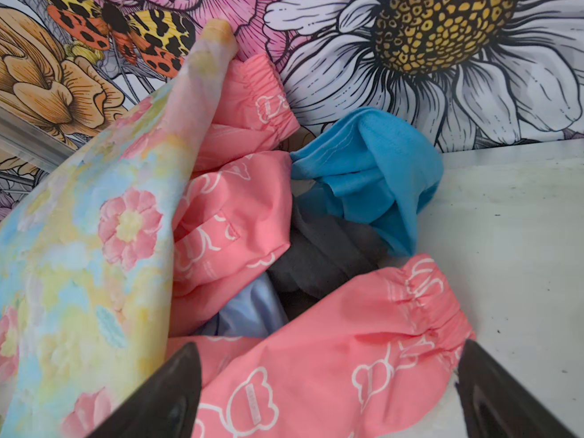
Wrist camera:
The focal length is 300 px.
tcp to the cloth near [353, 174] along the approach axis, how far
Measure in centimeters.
Approx. 16.4 centimeters.
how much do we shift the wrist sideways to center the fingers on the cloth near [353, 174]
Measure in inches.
0.9 inches to the right.
